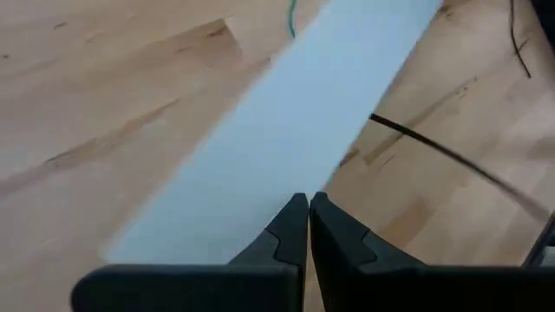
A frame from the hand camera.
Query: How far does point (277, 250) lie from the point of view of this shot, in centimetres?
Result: Around 6.4 centimetres.
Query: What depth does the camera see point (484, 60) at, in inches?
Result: About 14.8 inches.
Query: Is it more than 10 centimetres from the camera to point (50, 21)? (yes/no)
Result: Yes.
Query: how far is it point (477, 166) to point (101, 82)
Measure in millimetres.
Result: Close to 399 millimetres.
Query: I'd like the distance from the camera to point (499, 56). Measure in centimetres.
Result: 39.3 centimetres from the camera.
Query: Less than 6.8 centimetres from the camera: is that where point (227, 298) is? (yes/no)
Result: Yes.
